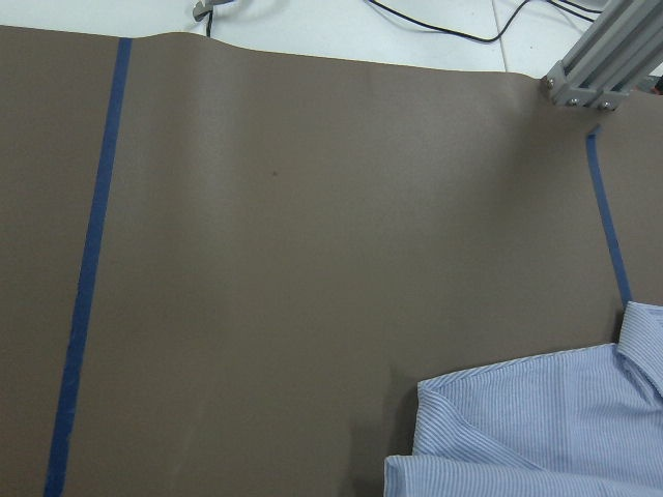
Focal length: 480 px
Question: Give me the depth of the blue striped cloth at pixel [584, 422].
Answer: approx. 33.1 cm

